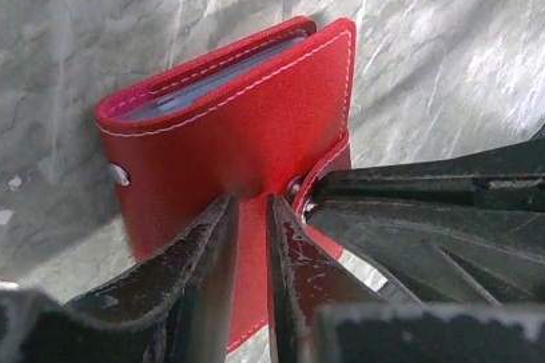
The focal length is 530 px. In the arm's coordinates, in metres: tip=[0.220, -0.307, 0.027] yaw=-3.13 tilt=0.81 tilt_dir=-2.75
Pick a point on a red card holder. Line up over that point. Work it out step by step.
Red card holder: pixel (269, 128)
Where the gripper would land: (219, 170)
Offset right in the image ≈ 0.004 m
Offset up in the image ≈ 0.023 m
Image right, in the arm's axes = (cos(yaw), sin(yaw)) = (cos(-3.13), sin(-3.13)) = (-1.000, -0.012)
Image up, in the arm's axes = (-sin(yaw), cos(yaw)) = (0.012, -1.000)
Move = offset right × image right + offset up × image up = 0.004 × (-1.000, -0.012) + 0.023 × (0.012, -1.000) = (-0.004, -0.023) m
Goal = tip + move = (0.220, -0.307) + (-0.004, -0.023) = (0.216, -0.330) m
Distance to move = √((-0.004)² + (-0.023)²) = 0.023 m
Lined up before the move (within 0.02 m)? 0.023 ≥ 0.02, so no
